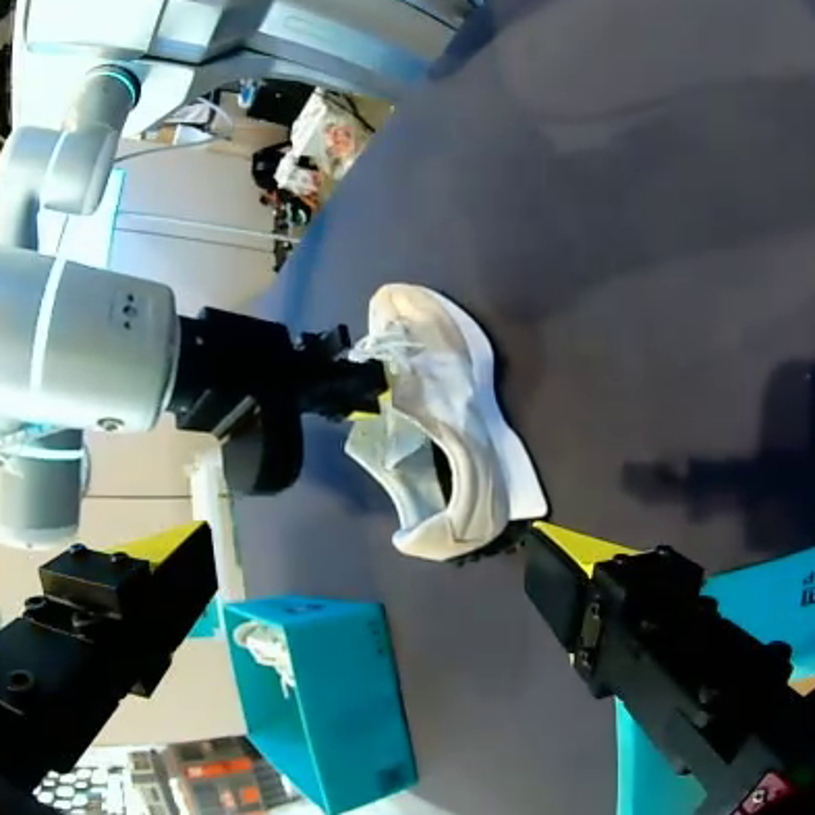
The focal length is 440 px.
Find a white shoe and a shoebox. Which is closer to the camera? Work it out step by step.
White shoe: pixel (442, 415), depth ≈ 33.5 cm
Shoebox: pixel (330, 733), depth ≈ 39.1 cm
Comparison: 33.5 < 39.1
Closer: white shoe
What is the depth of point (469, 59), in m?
0.430
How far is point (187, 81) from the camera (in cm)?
62.8
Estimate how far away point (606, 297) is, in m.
0.299
